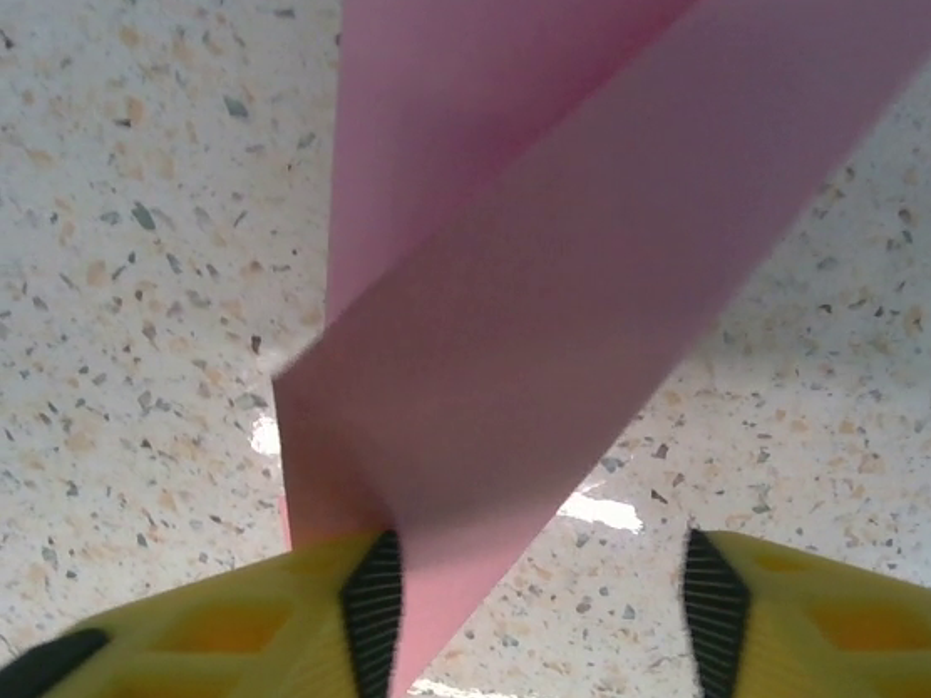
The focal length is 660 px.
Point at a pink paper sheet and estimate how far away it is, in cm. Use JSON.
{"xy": [759, 91], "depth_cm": 9.9}
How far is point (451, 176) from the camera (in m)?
0.109
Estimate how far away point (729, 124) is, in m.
0.100
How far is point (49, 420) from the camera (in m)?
0.129
